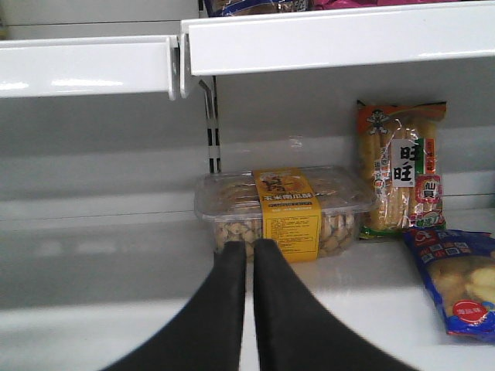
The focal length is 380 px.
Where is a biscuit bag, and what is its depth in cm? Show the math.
Pixel: (396, 134)
Edge pixels: (401, 106), (405, 228)
Size in pixels = sqrt((405 - 401)**2 + (228 - 106)**2) = 122 px
True size ~ 17.9 cm
Distance from the camera = focal length * true size / size in pixels = 380 * 17.9 / 122 = 55.8 cm
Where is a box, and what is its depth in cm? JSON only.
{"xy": [227, 199], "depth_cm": 51.7}
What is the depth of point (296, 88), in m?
0.576
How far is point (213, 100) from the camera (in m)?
0.578
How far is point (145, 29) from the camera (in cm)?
54.4
